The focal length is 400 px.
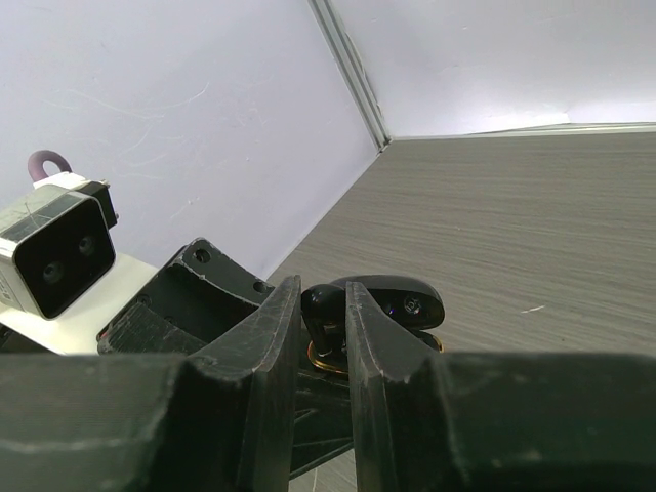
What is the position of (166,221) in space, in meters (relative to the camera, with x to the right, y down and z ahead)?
(-0.262, -0.038, 0.643)

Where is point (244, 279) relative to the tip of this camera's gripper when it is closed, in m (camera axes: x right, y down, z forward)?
(-0.040, -0.001, 0.050)

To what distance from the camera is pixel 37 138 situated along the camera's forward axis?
514mm

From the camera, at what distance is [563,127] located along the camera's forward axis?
0.642 meters

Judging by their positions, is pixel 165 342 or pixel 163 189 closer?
pixel 165 342

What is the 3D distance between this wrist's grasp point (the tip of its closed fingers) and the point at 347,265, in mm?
478

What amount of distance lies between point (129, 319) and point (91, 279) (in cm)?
3.6

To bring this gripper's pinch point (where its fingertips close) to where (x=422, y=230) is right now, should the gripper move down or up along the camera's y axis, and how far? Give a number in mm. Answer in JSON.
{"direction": "up", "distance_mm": 41}

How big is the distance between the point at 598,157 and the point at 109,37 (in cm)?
69.1

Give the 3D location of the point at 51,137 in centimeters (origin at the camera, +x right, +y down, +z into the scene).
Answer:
(-36.6, -14.2, 52.4)

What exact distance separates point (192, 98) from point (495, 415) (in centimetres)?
69.3

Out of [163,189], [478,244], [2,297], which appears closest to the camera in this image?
[2,297]

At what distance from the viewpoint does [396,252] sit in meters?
0.597

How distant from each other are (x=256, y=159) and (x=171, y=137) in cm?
15.6

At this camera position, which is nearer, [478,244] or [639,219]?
[639,219]

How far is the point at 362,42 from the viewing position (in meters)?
0.788

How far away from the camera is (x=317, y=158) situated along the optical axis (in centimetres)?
82.0

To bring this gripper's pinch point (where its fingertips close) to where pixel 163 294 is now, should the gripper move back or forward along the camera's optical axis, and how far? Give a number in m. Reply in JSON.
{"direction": "forward", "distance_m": 0.035}

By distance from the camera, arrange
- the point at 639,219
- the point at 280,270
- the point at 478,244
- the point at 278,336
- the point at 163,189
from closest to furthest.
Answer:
the point at 278,336 → the point at 639,219 → the point at 478,244 → the point at 163,189 → the point at 280,270

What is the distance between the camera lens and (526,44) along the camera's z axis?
59.9 centimetres

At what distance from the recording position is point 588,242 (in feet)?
1.494

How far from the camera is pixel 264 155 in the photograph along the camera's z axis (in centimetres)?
74.0

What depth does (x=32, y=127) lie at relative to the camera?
19.99 inches

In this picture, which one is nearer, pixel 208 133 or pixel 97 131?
pixel 97 131

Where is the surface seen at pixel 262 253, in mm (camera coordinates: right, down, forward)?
(-128, 16, 773)

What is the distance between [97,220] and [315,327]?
106mm

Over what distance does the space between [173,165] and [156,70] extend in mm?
141
